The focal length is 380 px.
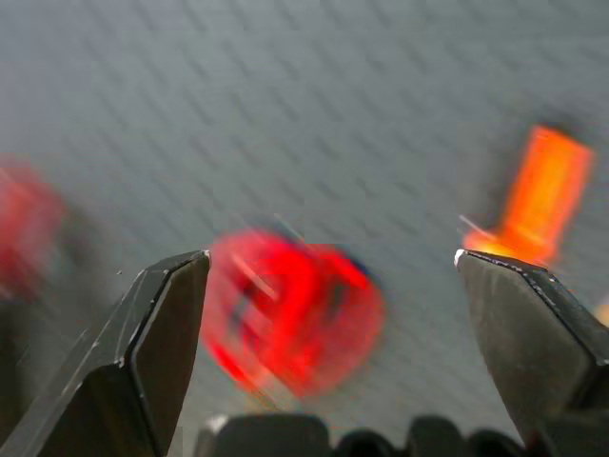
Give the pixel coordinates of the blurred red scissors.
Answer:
[294,319]

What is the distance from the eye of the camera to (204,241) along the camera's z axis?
0.779 feet

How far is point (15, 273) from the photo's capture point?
24.8cm

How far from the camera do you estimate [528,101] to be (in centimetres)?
20.1

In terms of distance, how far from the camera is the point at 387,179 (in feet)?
0.723

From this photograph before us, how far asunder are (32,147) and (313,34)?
0.174m

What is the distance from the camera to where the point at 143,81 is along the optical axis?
0.202 metres

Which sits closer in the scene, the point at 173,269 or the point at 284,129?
the point at 173,269

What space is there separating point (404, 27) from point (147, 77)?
13.8cm

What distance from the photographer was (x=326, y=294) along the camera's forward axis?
25.1 cm

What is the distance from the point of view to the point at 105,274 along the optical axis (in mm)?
248

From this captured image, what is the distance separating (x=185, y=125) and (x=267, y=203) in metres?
0.064

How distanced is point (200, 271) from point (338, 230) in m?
0.146

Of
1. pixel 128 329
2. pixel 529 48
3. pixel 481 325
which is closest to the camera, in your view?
pixel 128 329

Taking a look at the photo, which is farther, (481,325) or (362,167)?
(362,167)

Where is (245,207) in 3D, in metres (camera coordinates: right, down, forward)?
(-0.035, -0.015, 0.228)

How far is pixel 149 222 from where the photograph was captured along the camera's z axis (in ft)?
0.767

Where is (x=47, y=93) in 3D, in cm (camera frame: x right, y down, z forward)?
(-14.3, -7.7, 20.6)
